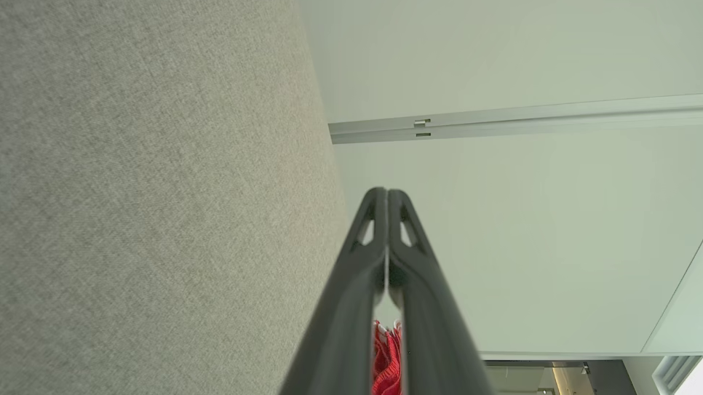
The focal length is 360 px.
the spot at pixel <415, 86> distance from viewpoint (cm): 72.4
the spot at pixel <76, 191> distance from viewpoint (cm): 14.2
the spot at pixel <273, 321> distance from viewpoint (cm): 29.5
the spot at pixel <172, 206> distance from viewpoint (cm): 19.2
